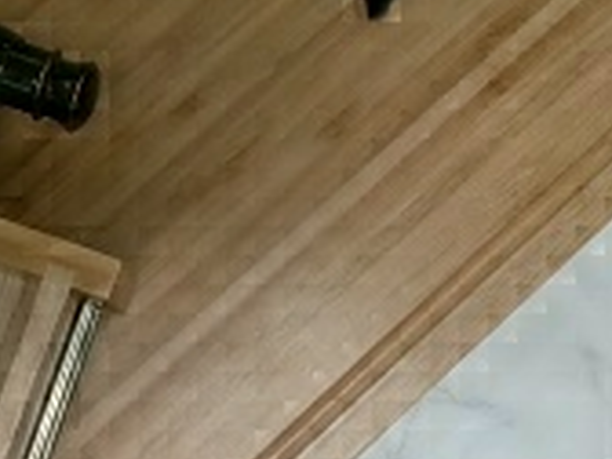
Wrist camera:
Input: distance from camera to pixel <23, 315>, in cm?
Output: roughly 39.8 cm
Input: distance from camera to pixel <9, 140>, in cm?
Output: roughly 42.3 cm
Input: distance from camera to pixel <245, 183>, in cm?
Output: roughly 43.0 cm
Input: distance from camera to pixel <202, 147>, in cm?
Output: roughly 43.0 cm
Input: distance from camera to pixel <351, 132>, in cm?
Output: roughly 43.6 cm
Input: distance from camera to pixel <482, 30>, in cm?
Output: roughly 44.6 cm
